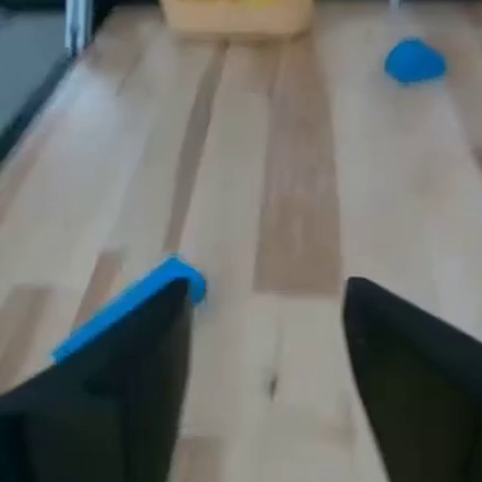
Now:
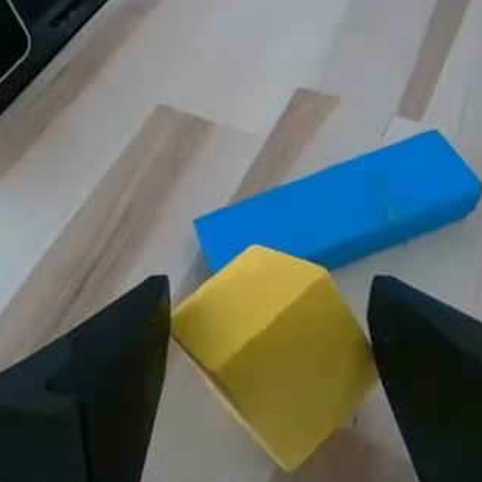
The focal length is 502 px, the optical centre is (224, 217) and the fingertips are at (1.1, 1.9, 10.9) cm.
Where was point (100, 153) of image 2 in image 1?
out of view
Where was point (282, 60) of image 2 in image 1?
[88, 236]
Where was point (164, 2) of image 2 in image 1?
[9, 213]
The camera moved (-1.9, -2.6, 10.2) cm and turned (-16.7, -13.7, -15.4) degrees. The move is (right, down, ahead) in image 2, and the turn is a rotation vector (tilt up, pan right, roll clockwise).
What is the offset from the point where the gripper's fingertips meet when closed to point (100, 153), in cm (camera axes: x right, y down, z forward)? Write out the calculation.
Same point in image 1: out of view, so can't triangulate
Estimated depth: about 16.7 cm
Right of the camera = (x - centre x) * depth / focal length = (100 - 224) * 16.7 / 502 = -4.1 cm
Down from the camera = (y - centre y) * depth / focal length = (153 - 217) * 16.7 / 502 = -2.1 cm
From the fingertips = (right, down, depth) - fingertips = (-4.1, -2.1, 16.7) - (1.1, 1.9, 10.9) = (-5.2, -4.0, 5.8) cm
Would closing now pinch that exact spot? no
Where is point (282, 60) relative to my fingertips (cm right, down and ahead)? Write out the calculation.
Same point in image 1: (88, 236)
Lens distortion: small
With the camera's turn undone = (88, 236) rotated by (16.7, 13.7, 15.4) degrees = (227, 68)
Shift in x = 227 - 282 = -55 px
Pixels from centre = 227 - 224 = 3 px
Depth = (focal length * move right - pixels from centre * move ahead) / shift = (502 * (-1.9) - 3 * 10.2) / (-55) = (-953.8 - 30.6) / (-55) = -984.4 / (-55) = 17.9 cm
Right of the camera = (x - centre x) * depth / focal length = (282 - 224) * 17.9 / 502 = 2.1 cm
Down from the camera = (y - centre y) * depth / focal length = (60 - 217) * 17.9 / 502 = -5.6 cm
From the fingertips = (right, down, depth) - fingertips = (2.1, -5.6, 17.9) - (1.1, 1.9, 10.9) = (1.0, -7.5, 7.0) cm
Would closing now pinch that exact spot? no
